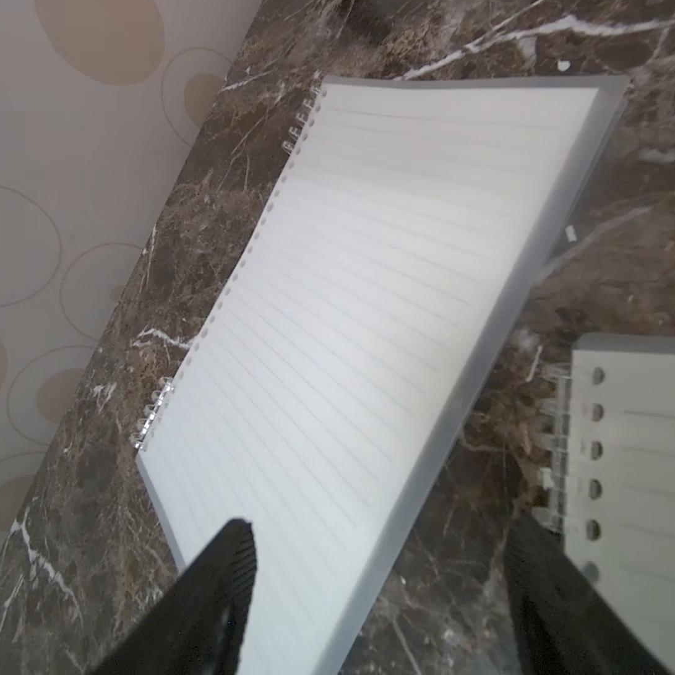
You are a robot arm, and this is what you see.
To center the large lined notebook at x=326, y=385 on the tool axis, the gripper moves 2.6 cm left and 3.1 cm down.
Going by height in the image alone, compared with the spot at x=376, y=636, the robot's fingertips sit higher.
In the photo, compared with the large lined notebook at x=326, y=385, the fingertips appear lower.
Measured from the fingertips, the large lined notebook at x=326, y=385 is 10.3 cm away.
